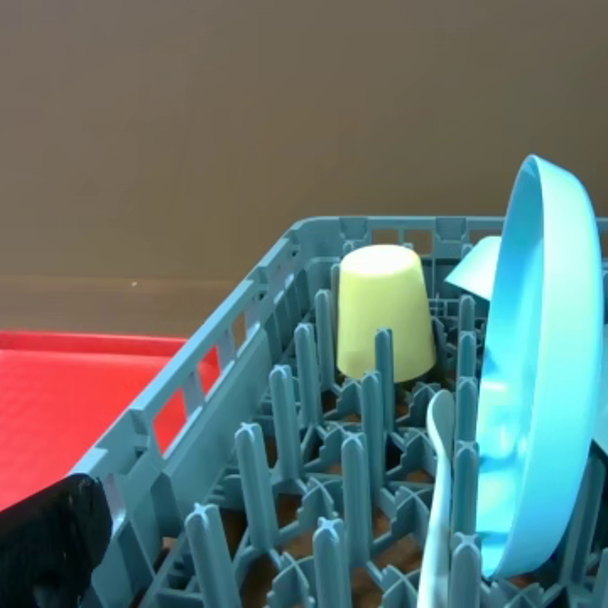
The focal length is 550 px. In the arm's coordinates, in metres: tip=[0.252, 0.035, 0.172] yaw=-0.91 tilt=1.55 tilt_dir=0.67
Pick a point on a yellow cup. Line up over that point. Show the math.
Yellow cup: at (384, 303)
Spot straight below the gripper: below the picture
Offset right in the picture: about 0.008 m
Offset up in the picture: about 0.265 m
Picture right, in the arm's axes = (cos(yaw), sin(yaw)) = (cos(-0.91), sin(-0.91)) = (0.614, -0.790)
Picture up, in the arm's axes = (-sin(yaw), cos(yaw)) = (0.790, 0.614)
Move = offset right * picture right + offset up * picture up = 0.008 * (0.614, -0.790) + 0.265 * (0.790, 0.614) = (0.214, 0.156) m
Target = tip + move = (0.252, 0.035) + (0.214, 0.156) = (0.466, 0.191) m
Length of the move = sqrt(0.214^2 + 0.156^2) = 0.265 m
Lined up to begin with (within 0.02 m)? 0.265 >= 0.02, so no
